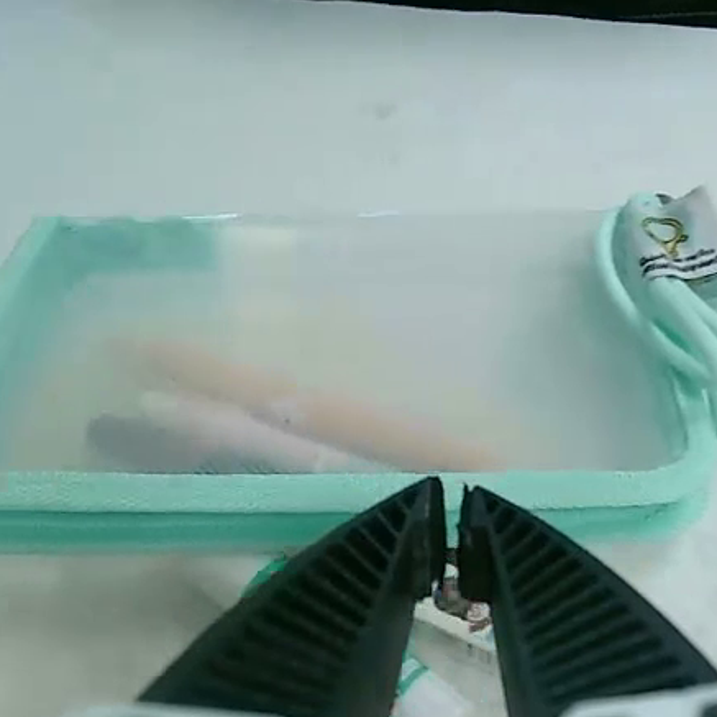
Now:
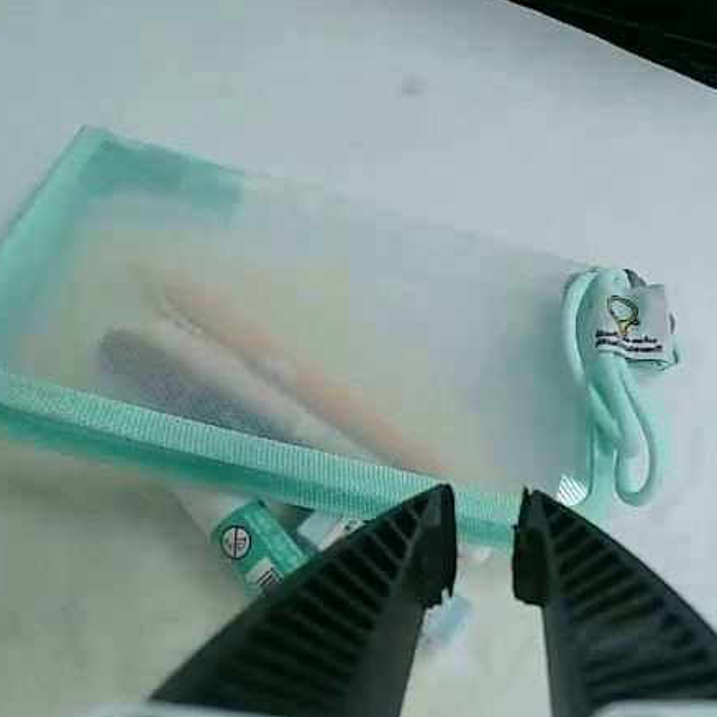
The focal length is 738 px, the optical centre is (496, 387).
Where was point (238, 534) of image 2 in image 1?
hidden
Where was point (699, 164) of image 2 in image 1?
[710, 98]
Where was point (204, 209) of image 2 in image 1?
[181, 271]
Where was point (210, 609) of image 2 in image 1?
hidden
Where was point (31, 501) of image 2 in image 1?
[28, 621]
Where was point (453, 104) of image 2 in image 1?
[427, 111]
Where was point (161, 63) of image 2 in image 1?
[119, 152]
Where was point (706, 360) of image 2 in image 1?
out of view
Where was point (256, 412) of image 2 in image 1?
[272, 462]
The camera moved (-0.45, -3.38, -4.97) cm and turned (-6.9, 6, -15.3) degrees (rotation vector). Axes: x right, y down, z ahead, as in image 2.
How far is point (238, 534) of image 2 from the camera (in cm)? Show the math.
Same point in image 1: hidden, so can't triangulate
Depth by eye: about 22.5 cm
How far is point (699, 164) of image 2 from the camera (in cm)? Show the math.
Same point in image 1: (710, 98)
Lens distortion: small
With the camera's turn undone = (710, 98) rotated by (6.9, -6, 15.3) degrees = (719, 61)
Shift in y = 61 - 164 = -103 px
Pixels from centre = 61 - 387 = -326 px
Depth = (focal length * move down - pixels from centre * move ahead) / shift = (738 * (-3.38) - (-326) * (-4.97)) / (-103) = (-2494.44 - 1620.22) / (-103) = -4114.66 / (-103) = 39.9 cm
